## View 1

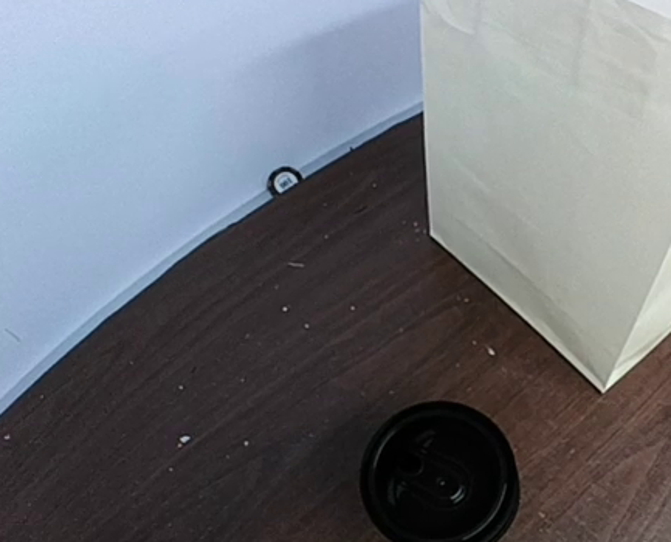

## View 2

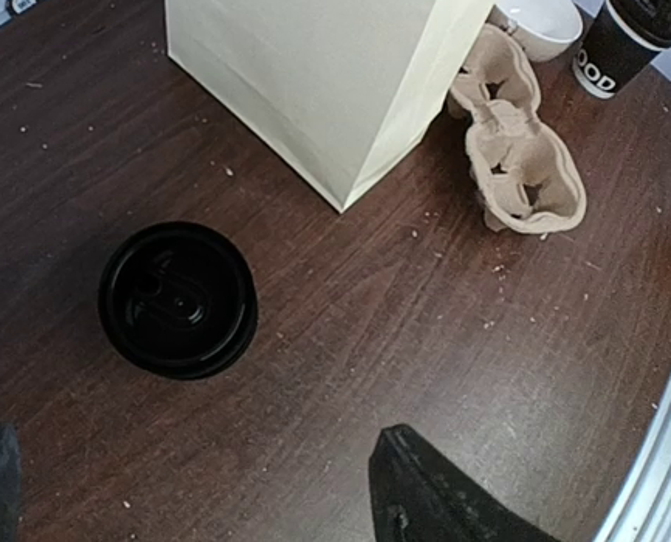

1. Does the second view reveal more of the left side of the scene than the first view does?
no
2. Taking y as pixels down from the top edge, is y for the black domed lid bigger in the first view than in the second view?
yes
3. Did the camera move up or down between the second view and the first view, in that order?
up
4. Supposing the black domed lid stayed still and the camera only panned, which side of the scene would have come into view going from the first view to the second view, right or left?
right
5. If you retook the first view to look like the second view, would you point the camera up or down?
down
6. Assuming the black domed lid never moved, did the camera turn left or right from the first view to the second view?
right
